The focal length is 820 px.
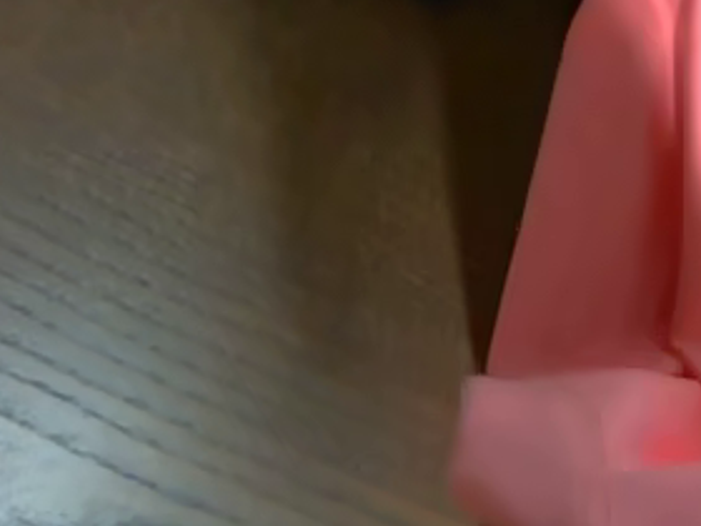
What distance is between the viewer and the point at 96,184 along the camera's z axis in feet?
0.697

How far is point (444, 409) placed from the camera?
0.753 feet

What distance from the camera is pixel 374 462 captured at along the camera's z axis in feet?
0.748

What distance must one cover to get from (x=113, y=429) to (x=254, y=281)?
0.050 meters

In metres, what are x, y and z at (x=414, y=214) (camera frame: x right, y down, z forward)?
(0.018, -0.013, 0.223)

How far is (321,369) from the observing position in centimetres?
22.4

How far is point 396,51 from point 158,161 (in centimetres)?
6.6

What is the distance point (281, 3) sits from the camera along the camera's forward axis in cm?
21.4

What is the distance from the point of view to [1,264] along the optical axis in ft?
0.694

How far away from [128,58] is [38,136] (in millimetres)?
28

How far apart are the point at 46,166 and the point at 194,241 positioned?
3.7 centimetres

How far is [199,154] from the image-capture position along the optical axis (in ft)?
0.705

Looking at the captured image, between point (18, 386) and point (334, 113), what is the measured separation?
0.101m

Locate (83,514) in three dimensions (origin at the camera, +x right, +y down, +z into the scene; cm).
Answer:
(-6.4, 6.3, 21.9)

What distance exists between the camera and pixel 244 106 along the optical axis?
21.5 cm

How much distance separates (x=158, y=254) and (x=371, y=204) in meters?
0.054

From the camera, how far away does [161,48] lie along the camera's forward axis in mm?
211

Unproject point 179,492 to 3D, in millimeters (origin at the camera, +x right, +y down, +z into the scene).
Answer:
(-42, 59, 221)
